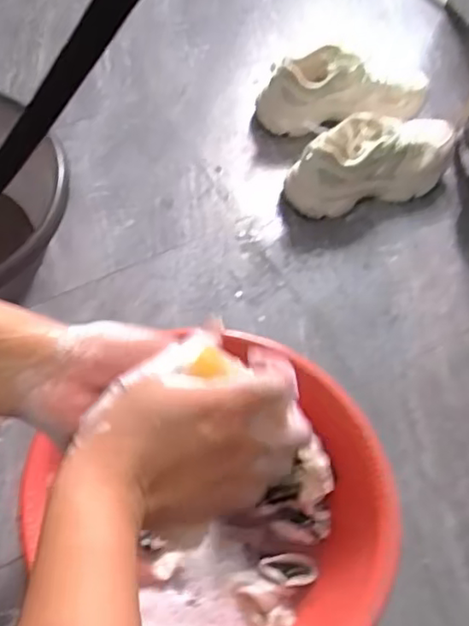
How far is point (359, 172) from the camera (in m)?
0.869
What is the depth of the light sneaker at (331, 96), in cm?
98.6
